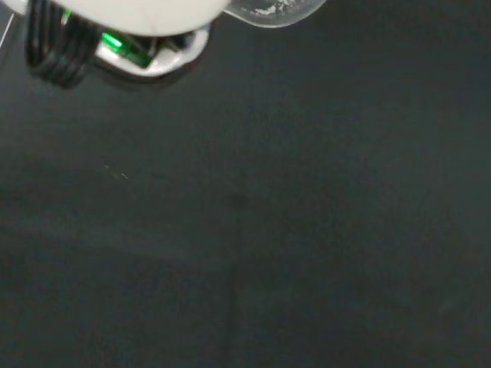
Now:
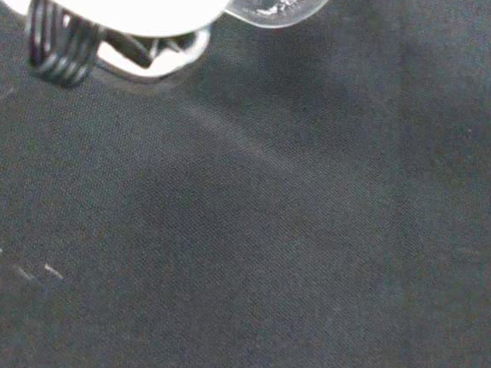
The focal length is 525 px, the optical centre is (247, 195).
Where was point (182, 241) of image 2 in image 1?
[169, 172]
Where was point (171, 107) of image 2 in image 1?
[166, 127]
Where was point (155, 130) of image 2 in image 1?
[160, 134]
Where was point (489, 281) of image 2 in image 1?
[277, 199]
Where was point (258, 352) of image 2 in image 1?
[194, 209]
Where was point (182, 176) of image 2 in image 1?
[169, 151]
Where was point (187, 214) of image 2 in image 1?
[171, 163]
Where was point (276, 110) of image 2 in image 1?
[204, 132]
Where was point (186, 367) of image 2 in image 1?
[170, 210]
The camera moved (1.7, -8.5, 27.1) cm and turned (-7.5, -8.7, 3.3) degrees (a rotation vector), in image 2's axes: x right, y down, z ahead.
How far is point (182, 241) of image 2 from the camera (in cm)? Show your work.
Same point in image 1: (169, 172)
Lens distortion: small
Corrected for the turn = (169, 172) rotated by (7.5, 8.7, -3.3) degrees = (246, 105)
Disparity in y = 105 - 241 = -136 px
Pixels from centre = 105 - 195 = -90 px
Depth = (focal length * move down - pixels from centre * move ahead) / disparity = (525 * (-8.5) - (-90) * 27.1) / (-136) = (-4462.5 - (-2439)) / (-136) = -2023.5 / (-136) = 14.9 cm
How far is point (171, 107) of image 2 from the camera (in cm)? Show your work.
Same point in image 1: (166, 127)
Lens distortion: small
Corrected for the turn = (166, 127) rotated by (7.5, 8.7, -3.3) degrees = (240, 59)
Disparity in x = 240 - 171 = 69 px
Pixels from centre = 240 - 247 = -7 px
Depth = (focal length * move right - pixels from centre * move ahead) / disparity = (525 * 1.7 - (-7) * 27.1) / 69 = (892.5 - (-189.7)) / 69 = 1082.2 / 69 = 15.7 cm
